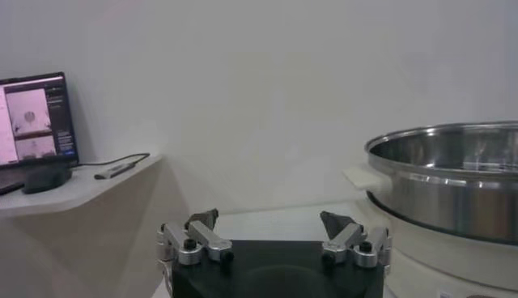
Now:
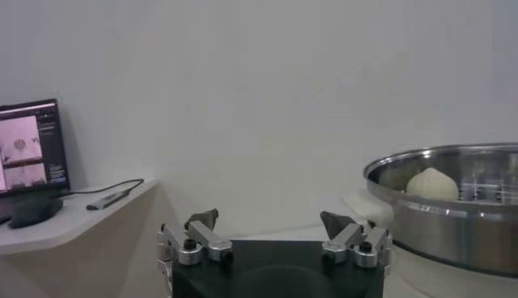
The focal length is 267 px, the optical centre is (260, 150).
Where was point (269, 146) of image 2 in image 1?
[274, 124]
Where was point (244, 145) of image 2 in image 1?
[249, 122]
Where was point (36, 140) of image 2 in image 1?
[45, 113]
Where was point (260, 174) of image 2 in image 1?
[264, 151]
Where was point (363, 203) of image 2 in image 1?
[362, 176]
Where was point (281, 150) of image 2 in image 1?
[285, 127]
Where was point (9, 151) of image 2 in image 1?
[19, 122]
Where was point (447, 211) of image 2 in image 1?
[447, 180]
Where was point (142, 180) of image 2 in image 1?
[148, 155]
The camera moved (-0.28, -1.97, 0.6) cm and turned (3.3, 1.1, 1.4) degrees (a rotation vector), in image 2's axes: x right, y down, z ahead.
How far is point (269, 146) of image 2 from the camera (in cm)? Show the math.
Same point in image 1: (274, 124)
Lens distortion: small
With the camera's turn undone = (274, 124) rotated by (-3.3, -1.1, -1.4) degrees = (268, 139)
Parallax in y = 139 − 146 = -7 px, too small to triangulate
Depth by eye ≈ 71.7 cm
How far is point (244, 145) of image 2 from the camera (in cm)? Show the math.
Same point in image 1: (249, 122)
Lens distortion: small
With the camera's turn undone = (249, 122) rotated by (-3.3, -1.1, -1.4) degrees = (243, 138)
Parallax in y = 138 − 145 = -7 px, too small to triangulate
Depth by eye ≈ 72.0 cm
